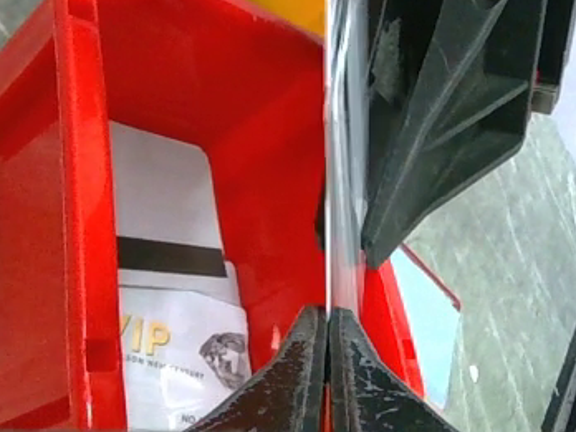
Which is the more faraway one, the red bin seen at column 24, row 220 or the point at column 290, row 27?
The point at column 290, row 27.
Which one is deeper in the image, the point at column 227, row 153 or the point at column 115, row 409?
The point at column 227, row 153.
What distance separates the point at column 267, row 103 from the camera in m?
0.267 m.
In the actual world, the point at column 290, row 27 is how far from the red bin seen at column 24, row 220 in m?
0.114 m.
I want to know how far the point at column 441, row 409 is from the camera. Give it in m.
0.349 m.
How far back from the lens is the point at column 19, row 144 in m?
0.194 m.
